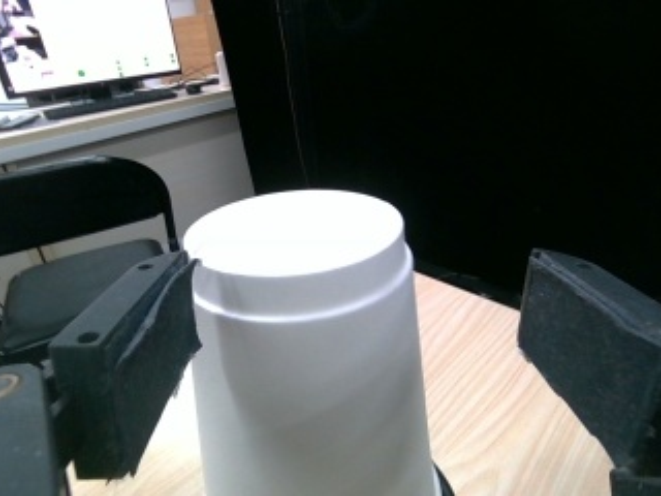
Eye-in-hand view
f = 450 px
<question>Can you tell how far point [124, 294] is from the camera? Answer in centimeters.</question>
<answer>It's 7.7 centimeters away.</answer>
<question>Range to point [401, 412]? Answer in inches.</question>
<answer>The camera is 4.9 inches from point [401, 412].</answer>
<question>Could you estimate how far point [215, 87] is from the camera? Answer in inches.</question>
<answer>About 68.8 inches from the camera.</answer>
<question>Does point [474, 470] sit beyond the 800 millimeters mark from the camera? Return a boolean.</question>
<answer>false</answer>
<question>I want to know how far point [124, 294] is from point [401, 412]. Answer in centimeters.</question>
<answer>Just about 8.2 centimeters.</answer>
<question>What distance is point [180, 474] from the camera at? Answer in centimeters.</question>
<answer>Looks like 34.2 centimeters.</answer>
